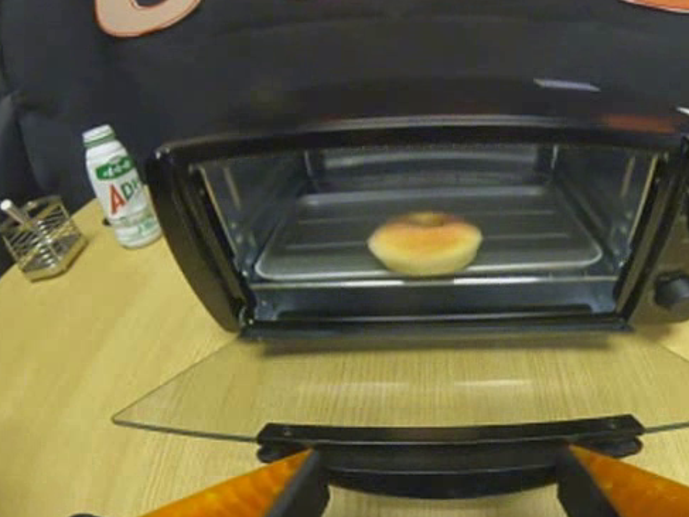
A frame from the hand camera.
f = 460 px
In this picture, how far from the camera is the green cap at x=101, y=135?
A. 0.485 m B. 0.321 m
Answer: A.
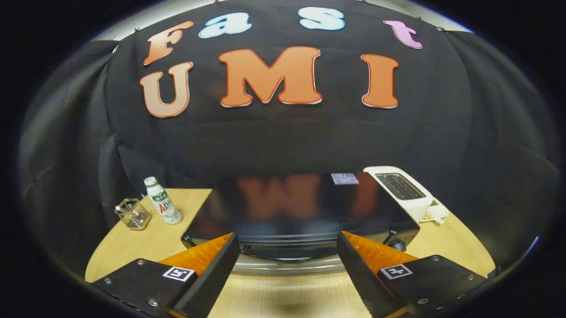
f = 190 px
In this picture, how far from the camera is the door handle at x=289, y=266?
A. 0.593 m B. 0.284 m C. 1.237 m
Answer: B.
